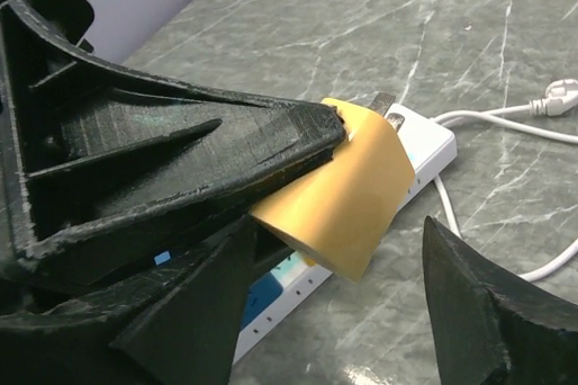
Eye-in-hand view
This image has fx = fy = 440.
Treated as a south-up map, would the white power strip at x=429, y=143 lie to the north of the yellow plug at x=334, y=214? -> No
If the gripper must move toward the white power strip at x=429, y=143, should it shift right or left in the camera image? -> Right
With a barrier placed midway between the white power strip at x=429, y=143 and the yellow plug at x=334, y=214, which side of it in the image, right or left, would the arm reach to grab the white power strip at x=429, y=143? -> Right
